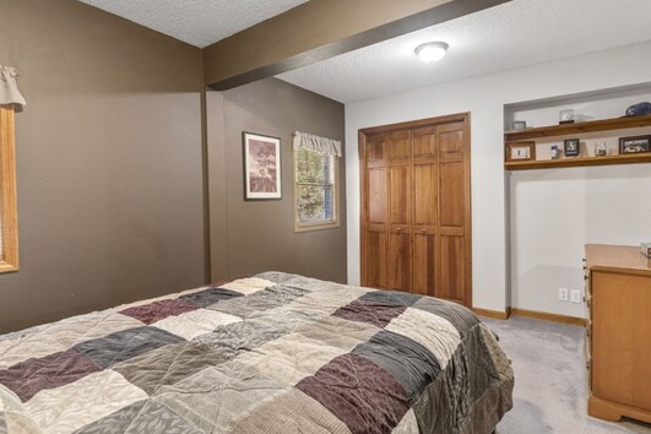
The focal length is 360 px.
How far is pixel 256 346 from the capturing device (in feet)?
4.77

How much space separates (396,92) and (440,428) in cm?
379

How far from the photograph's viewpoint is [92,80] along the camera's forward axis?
2.43 meters

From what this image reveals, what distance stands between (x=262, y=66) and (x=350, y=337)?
2085 millimetres

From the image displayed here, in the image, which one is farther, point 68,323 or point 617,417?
point 617,417

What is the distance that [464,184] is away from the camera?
3976 mm

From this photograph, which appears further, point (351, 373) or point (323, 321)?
point (323, 321)

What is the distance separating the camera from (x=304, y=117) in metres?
4.16

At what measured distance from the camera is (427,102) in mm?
4128

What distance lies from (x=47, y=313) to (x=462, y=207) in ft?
12.4

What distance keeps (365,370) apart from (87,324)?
1.34 metres

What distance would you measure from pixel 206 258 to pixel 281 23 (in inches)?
79.1

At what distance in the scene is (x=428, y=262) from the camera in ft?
14.2

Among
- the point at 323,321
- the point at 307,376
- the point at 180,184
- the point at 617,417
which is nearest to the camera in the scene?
the point at 307,376

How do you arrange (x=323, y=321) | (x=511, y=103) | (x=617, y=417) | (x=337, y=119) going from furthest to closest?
1. (x=337, y=119)
2. (x=511, y=103)
3. (x=617, y=417)
4. (x=323, y=321)

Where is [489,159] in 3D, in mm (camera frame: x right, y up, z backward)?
(1761, 616, -3771)

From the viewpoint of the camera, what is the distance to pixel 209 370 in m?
1.25

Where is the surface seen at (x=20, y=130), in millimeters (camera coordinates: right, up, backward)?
(-1800, 514, -2125)

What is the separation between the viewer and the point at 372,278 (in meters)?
4.80

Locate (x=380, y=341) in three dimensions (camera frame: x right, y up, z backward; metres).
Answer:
(0.22, -0.50, -1.47)

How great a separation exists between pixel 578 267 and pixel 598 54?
2014 millimetres

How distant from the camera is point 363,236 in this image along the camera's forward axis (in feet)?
15.8
